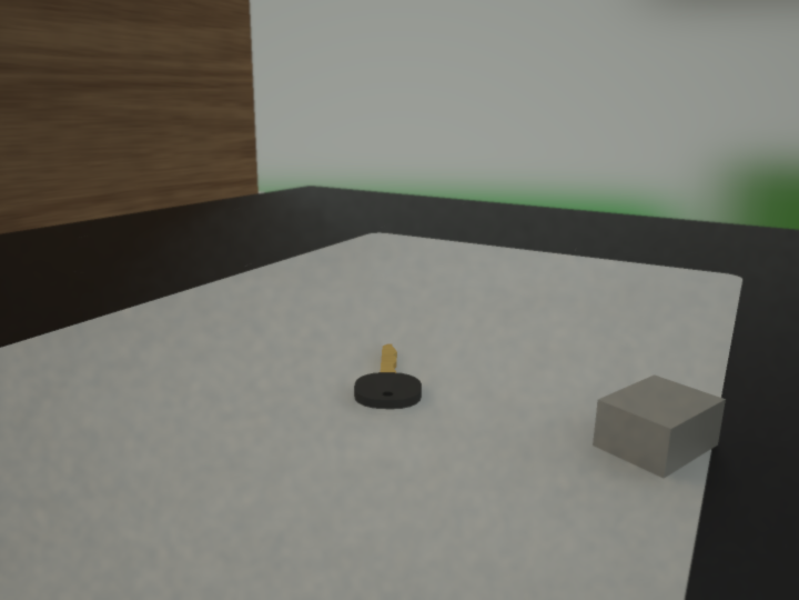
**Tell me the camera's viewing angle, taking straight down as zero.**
73 deg

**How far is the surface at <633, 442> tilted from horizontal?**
90 deg

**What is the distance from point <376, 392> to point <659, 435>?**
97 mm

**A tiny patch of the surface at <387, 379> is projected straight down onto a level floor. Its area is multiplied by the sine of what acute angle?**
90 deg

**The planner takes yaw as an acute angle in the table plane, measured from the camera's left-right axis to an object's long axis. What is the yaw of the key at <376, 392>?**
90 deg

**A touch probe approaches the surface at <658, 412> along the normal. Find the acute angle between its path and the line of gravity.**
0 deg

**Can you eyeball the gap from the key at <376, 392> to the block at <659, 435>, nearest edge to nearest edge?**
63 mm

